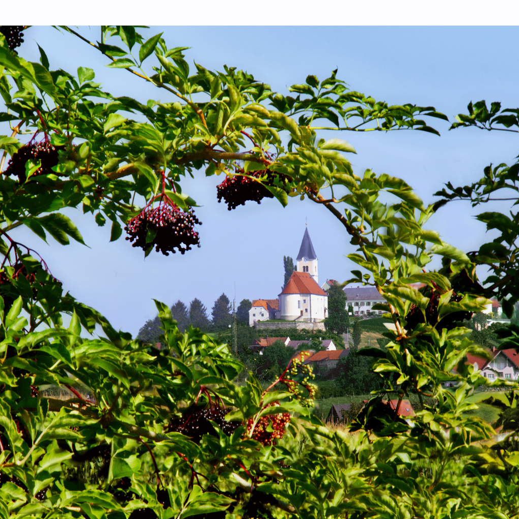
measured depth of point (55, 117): 1543mm
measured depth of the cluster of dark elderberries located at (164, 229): 1482mm
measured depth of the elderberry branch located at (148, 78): 1501mm
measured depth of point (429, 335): 1552mm
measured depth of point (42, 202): 1520mm
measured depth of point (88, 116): 1510mm
